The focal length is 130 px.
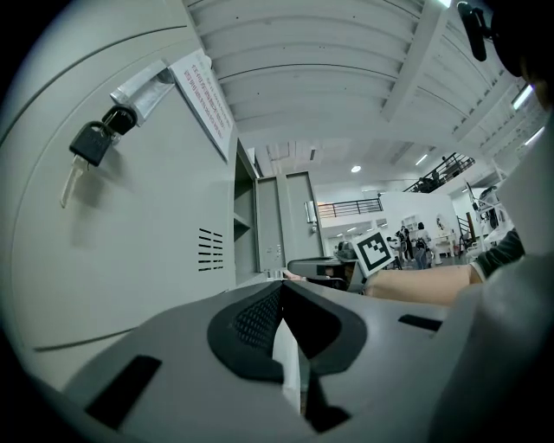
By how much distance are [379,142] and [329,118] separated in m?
4.733

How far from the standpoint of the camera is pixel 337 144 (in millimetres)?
4340

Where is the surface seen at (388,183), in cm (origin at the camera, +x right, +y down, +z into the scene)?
(638.0, -205.6, 607.9)

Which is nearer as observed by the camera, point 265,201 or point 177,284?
point 177,284

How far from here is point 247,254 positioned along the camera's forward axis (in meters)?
0.546

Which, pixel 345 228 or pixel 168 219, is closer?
pixel 168 219

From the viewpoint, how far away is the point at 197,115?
0.517 feet

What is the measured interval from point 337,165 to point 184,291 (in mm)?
6530

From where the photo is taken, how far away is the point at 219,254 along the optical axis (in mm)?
210

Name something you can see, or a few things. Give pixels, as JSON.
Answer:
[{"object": "key", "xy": [86, 144]}]

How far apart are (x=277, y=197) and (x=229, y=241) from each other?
359 millimetres

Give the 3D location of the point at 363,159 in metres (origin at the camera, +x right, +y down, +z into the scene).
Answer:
(3.777, -2.650, 4.879)

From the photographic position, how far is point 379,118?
110.3cm

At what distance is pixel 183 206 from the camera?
138mm

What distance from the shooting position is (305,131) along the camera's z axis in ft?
4.005

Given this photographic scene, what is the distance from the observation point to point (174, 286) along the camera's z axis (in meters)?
0.107

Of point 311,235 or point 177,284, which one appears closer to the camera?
point 177,284

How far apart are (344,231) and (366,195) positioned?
7.956 ft
